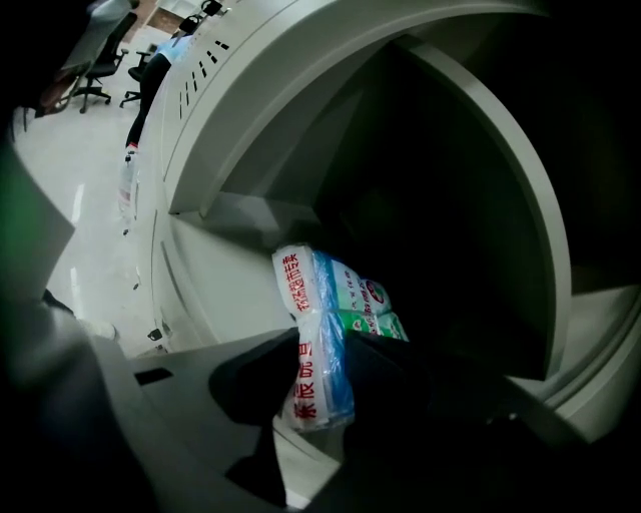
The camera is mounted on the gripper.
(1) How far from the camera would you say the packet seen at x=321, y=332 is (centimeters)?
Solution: 10.0
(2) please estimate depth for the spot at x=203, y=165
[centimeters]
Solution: 6.4
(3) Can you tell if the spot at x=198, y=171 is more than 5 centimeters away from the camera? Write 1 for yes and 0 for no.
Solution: 1
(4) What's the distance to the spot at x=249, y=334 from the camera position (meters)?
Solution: 0.086
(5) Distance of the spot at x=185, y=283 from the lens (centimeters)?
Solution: 7.3
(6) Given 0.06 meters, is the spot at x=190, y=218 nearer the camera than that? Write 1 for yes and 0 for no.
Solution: 0
